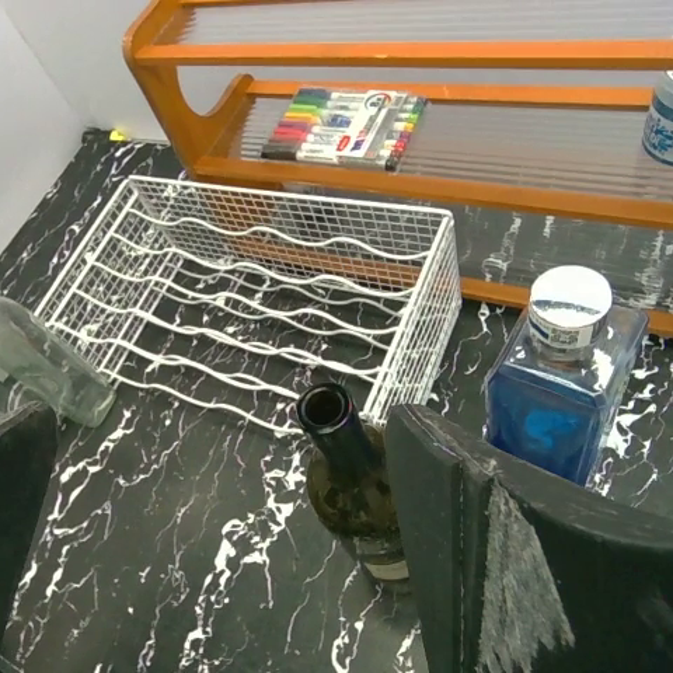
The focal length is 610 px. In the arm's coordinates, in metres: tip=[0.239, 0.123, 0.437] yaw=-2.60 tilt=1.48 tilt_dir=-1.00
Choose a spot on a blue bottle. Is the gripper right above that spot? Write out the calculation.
Blue bottle: at (560, 372)
Spot straight below the gripper: (426, 650)
Gap right in the image ~ 0.107 m
Gap up in the image ~ 0.077 m
Image right, in the arm's axes = (cos(yaw), sin(yaw)) = (cos(-2.60), sin(-2.60)) = (-0.857, -0.516)
Image up, in the arm's axes = (-sin(yaw), cos(yaw)) = (0.516, -0.857)
Move = gap right * image right + gap up * image up = 0.107 * (-0.857, -0.516) + 0.077 * (0.516, -0.857) = (-0.052, -0.121) m
Target = tip + move = (0.239, 0.123) + (-0.052, -0.121) = (0.187, 0.002) m
Length of the move = sqrt((-0.052)**2 + (-0.121)**2) = 0.132 m
Lined up (within 0.02 m)? 0.132 >= 0.02, so no
